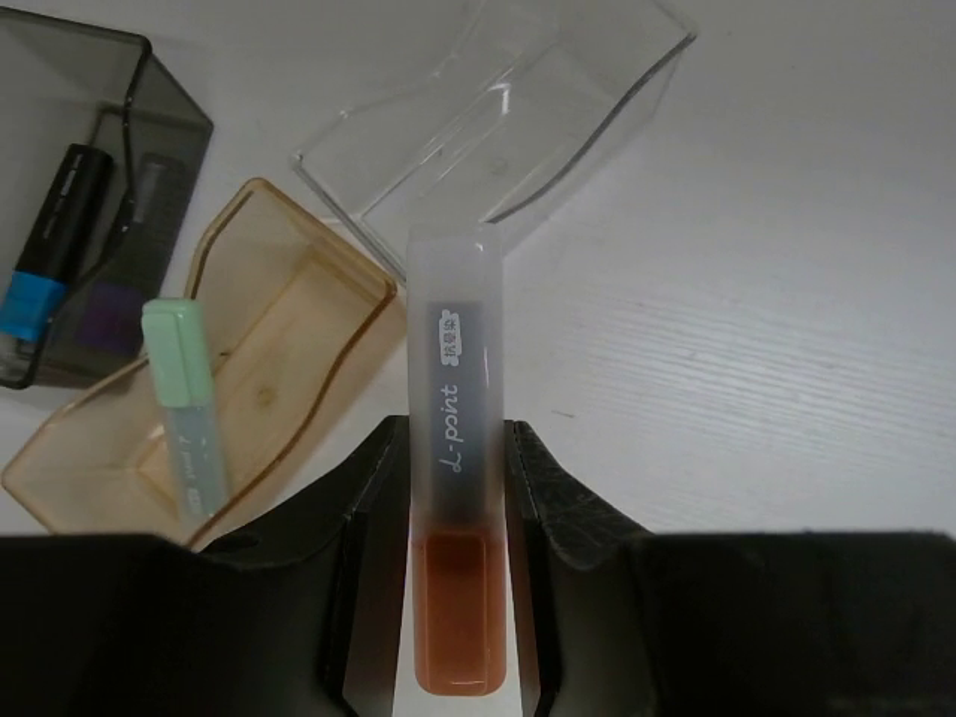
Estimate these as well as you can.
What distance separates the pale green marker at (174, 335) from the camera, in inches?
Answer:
The distance from the camera to the pale green marker at (174, 335) is 9.4 in.
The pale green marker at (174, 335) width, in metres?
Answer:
The physical width of the pale green marker at (174, 335) comes out to 0.020 m.
